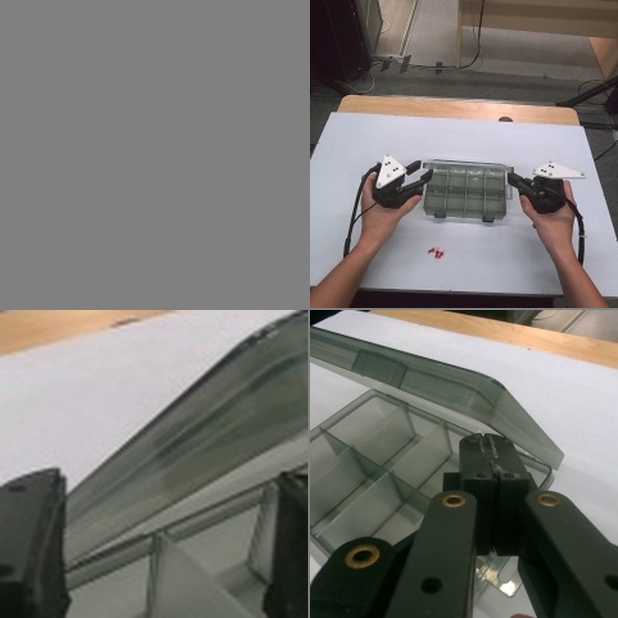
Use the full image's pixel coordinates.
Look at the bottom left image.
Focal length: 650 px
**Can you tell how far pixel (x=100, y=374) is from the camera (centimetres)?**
The camera is 37.4 cm from pixel (x=100, y=374).

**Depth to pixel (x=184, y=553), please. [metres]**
I'd say 0.193 m.

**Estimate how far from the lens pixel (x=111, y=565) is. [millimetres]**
About 202 mm from the camera.

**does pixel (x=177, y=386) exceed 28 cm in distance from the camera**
yes

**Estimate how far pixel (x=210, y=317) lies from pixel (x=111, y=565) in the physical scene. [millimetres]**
About 285 mm apart.

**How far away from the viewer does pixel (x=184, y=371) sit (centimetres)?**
Pixel (x=184, y=371) sits about 38.4 cm away.

